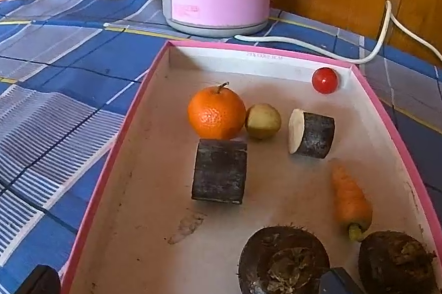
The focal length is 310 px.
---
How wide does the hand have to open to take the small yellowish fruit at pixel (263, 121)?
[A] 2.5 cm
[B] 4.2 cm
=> A
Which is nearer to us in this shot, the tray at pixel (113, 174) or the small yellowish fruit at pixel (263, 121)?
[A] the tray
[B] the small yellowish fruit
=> A
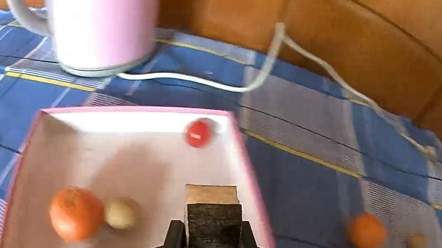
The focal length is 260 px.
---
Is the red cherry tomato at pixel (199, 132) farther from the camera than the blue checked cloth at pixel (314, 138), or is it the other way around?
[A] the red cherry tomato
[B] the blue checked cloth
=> B
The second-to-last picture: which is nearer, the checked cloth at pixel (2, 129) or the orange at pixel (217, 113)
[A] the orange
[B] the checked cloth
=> A
